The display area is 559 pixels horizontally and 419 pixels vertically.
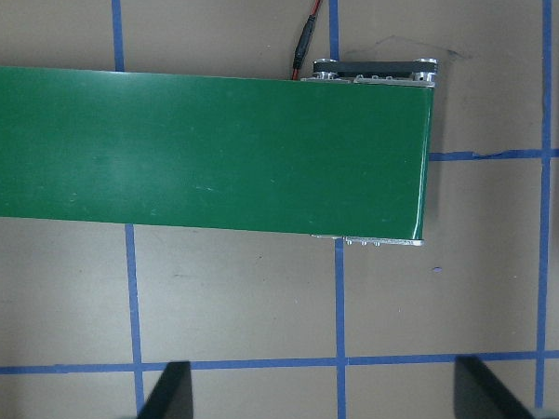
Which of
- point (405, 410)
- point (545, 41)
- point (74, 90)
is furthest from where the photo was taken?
point (405, 410)

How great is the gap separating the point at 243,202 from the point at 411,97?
19.4cm

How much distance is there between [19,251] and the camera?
1.694 feet

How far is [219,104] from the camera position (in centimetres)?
42.2

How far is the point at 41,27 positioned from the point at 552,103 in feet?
1.919

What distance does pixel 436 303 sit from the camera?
1.662 ft

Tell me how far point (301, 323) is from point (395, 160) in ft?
0.738

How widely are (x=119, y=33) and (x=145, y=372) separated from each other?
39.8cm

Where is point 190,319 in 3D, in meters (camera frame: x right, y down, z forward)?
(-0.107, 0.132, 0.519)

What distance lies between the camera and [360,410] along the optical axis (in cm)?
52.4

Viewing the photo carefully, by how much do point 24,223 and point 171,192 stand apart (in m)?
0.210

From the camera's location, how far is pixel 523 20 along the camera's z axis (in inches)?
18.40

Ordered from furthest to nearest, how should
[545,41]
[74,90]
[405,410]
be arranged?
[405,410] → [545,41] → [74,90]

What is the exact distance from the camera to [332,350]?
0.517 meters

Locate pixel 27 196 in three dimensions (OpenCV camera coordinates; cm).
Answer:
(-25.5, -1.3, 44.2)

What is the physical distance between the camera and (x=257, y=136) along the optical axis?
0.424 m

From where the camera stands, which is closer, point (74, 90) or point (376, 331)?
point (74, 90)

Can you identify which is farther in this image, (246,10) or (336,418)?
(336,418)

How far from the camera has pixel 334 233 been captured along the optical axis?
16.84 inches

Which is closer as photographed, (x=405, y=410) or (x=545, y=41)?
(x=545, y=41)

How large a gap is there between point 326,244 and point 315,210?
0.286 ft

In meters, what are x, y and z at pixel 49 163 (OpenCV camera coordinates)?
(-0.230, -0.046, 0.436)

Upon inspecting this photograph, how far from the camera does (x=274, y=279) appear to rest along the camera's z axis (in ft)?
1.672
